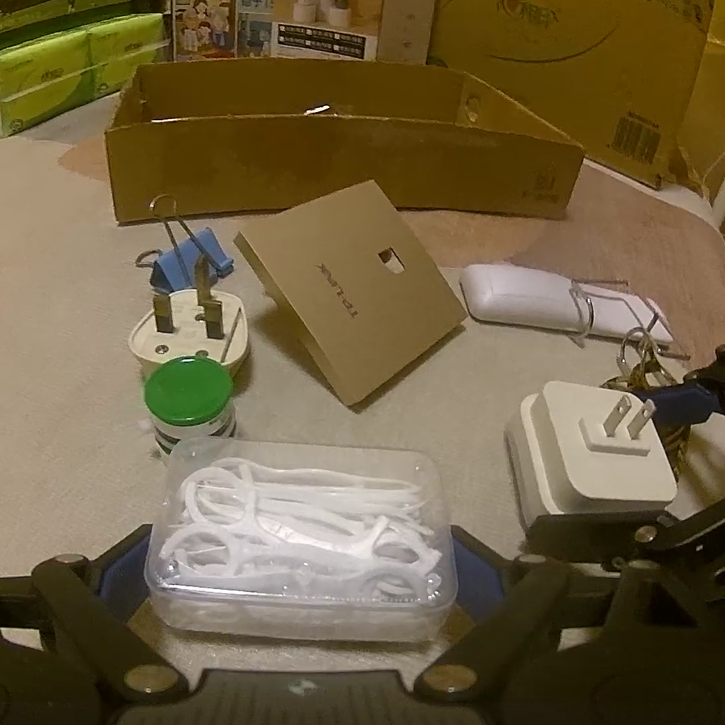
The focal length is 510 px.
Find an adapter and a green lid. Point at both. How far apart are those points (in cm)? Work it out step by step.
Adapter: pixel (586, 452), depth ≈ 16.2 cm
Green lid: pixel (187, 390), depth ≈ 16.8 cm
Difference across the image ≈ 14.2 cm
Depth difference = 16.8 - 16.2 = 0.6 cm
Straight-line distance = √(difference across the image² + depth difference²) = √(14.2² + 0.6²) = 14.2 cm
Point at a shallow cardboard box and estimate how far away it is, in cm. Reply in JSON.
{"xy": [237, 134], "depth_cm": 26.0}
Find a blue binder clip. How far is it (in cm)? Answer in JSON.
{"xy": [172, 270], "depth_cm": 23.9}
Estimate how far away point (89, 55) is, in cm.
44.3
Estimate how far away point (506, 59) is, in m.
0.447
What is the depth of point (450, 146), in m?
0.288
